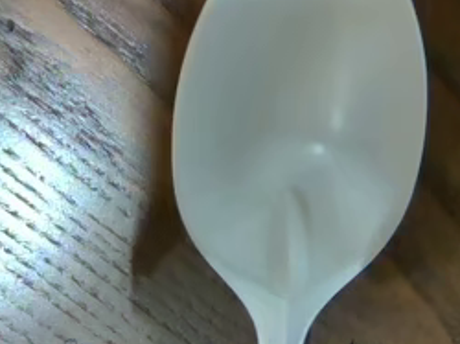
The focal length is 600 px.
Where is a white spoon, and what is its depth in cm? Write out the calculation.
Pixel: (302, 89)
Edge pixels: (177, 201), (407, 201)
Span in the image = 407 - 177 = 230 px
Actual span ≈ 3.8 cm
Distance = focal length * actual span / span in the image = 600 * 3.8 / 230 = 9.9 cm
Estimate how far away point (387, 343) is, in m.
0.114
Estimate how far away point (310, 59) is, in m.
0.091
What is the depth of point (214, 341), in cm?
11.5
